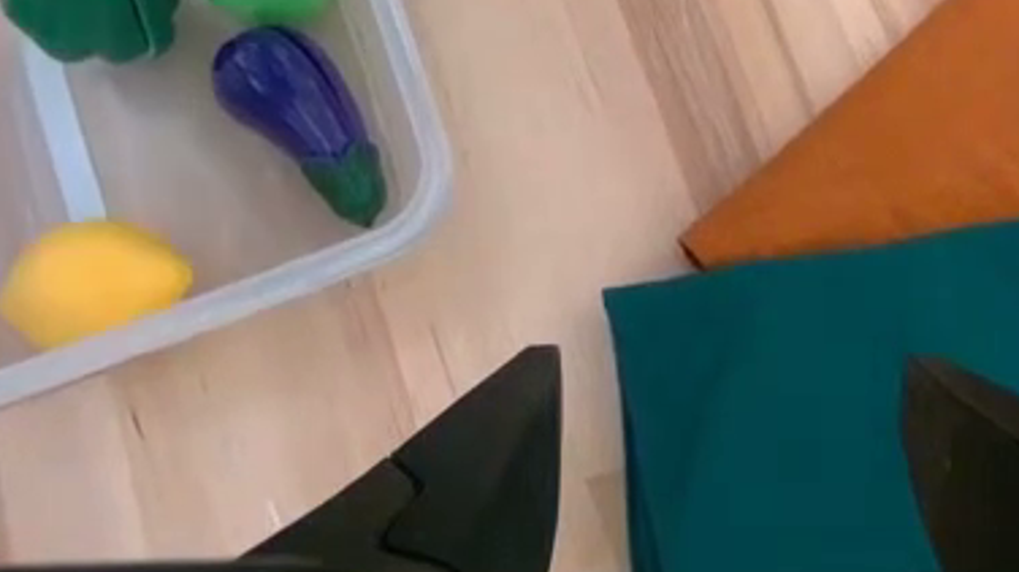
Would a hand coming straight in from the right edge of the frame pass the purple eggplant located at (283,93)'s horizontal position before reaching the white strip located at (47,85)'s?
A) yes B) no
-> A
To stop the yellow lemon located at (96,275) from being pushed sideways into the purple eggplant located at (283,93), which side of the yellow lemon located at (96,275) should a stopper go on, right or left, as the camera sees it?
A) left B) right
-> B
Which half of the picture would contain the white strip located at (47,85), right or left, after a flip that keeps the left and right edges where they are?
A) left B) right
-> A
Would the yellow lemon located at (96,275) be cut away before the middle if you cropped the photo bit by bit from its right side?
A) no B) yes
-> A
